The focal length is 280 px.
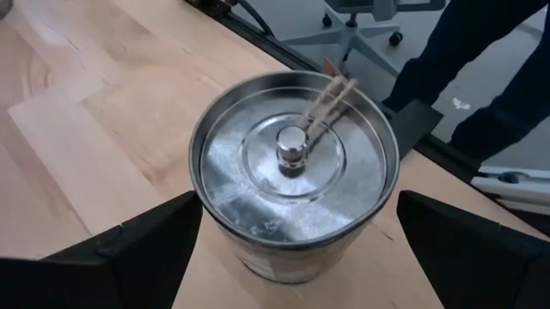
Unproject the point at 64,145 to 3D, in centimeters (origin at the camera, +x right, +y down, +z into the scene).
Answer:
(-16.4, -0.9, 21.3)

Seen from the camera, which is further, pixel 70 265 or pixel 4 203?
pixel 4 203

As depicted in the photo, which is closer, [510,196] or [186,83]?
[510,196]

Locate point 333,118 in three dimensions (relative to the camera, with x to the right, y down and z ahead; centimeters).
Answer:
(2.3, -1.6, 11.5)

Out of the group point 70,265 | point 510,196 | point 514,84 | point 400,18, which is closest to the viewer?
point 70,265

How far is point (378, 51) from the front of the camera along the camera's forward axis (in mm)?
1296

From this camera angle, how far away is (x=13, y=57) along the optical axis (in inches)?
10.41

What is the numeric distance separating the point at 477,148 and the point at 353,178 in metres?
1.088

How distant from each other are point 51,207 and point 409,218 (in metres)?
0.220

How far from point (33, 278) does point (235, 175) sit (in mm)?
66

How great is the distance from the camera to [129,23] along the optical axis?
0.290 meters

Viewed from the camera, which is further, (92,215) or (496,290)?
(92,215)

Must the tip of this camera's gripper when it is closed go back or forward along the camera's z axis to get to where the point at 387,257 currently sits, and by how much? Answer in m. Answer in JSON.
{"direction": "forward", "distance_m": 0.060}

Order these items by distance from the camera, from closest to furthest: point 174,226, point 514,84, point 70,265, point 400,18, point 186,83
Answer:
point 70,265 → point 174,226 → point 186,83 → point 514,84 → point 400,18

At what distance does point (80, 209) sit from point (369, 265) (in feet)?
0.631

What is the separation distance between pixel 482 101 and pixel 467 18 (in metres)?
0.805

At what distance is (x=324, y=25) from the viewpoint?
1.604 m

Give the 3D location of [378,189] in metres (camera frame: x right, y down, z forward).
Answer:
(0.037, 0.012, 0.102)

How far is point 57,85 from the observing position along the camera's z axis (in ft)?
0.806

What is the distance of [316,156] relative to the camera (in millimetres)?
107

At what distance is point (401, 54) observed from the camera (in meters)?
1.465

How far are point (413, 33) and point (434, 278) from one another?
1786 millimetres

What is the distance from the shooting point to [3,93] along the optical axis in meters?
0.241

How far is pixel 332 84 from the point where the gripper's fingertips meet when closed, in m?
0.052

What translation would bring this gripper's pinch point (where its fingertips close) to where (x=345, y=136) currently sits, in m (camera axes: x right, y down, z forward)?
(0.017, -0.028, 0.002)

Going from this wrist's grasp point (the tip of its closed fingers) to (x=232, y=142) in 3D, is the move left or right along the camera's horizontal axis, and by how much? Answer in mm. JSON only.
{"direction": "left", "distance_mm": 28}

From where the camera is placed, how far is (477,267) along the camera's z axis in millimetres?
70
